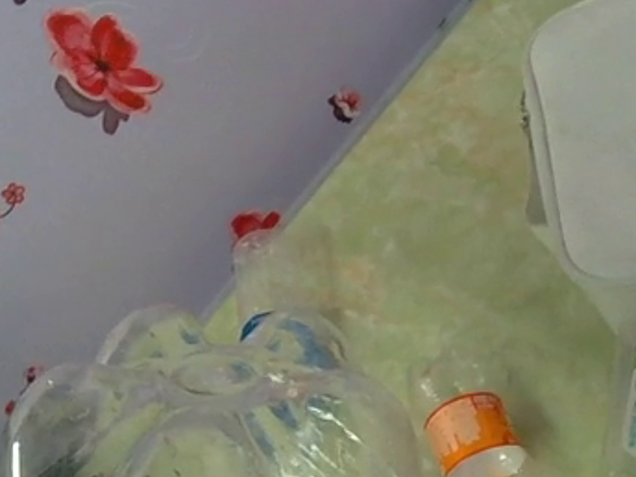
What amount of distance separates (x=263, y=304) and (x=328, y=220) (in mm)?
104

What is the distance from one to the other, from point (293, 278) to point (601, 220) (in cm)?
33.1

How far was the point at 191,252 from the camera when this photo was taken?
30.91 inches

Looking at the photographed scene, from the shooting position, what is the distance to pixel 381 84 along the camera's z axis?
32.73 inches

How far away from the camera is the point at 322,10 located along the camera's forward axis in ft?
2.48

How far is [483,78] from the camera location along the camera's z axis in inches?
27.46

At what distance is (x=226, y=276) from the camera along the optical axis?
0.82 meters

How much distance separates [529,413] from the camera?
49.2cm

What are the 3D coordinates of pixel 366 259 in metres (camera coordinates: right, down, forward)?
(0.045, 0.020, 0.657)

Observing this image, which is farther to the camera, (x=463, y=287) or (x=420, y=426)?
(x=463, y=287)

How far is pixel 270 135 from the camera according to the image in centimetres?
78.2

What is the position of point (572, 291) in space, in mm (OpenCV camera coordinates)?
(187, 39, 524)

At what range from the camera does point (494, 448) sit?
1.434 ft

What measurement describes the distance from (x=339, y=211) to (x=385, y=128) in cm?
10.1

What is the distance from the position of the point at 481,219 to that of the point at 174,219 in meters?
0.32

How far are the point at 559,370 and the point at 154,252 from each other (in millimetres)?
438

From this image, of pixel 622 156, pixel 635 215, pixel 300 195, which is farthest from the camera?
pixel 300 195

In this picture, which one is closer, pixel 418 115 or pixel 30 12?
pixel 30 12

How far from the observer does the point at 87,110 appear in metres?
0.67

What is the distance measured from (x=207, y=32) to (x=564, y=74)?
0.34 meters

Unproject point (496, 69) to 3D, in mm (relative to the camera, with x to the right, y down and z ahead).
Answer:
(170, -160, 692)

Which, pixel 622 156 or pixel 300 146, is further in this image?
pixel 300 146

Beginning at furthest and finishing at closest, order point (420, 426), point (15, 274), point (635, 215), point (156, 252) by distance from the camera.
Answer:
point (156, 252) > point (15, 274) > point (420, 426) > point (635, 215)
